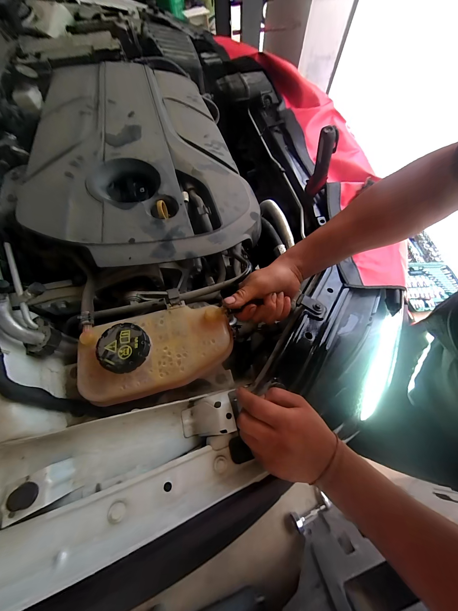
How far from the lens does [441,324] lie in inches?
13.93

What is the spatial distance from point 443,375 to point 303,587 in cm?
89.0

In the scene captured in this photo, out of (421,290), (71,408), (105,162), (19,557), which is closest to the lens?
(19,557)

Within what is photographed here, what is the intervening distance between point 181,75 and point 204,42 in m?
0.442

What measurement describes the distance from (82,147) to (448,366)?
0.747 m

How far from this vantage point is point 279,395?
291 mm

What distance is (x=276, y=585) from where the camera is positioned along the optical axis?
83.4 centimetres

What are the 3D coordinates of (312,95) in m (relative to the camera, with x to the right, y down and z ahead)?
(0.266, -0.666, 0.697)

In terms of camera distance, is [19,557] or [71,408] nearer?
[19,557]

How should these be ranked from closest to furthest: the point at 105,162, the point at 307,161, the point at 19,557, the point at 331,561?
the point at 19,557 → the point at 105,162 → the point at 307,161 → the point at 331,561

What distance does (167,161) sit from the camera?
1.456 ft

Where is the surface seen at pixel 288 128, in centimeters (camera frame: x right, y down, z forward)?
(18.0, -53.2, 65.9)

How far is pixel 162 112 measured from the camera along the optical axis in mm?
505

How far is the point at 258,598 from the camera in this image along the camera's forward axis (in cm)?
81.7

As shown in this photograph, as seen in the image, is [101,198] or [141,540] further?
[101,198]

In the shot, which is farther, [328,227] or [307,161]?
[307,161]

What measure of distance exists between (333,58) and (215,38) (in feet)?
3.997

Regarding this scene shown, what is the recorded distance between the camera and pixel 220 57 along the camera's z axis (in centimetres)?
82.9

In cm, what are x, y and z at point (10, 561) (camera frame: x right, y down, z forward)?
(-22.9, 26.8, 23.0)

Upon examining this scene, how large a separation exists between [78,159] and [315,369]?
57.4cm

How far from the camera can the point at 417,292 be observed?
1348 millimetres

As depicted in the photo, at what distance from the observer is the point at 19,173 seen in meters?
0.503

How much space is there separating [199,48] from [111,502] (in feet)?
4.338
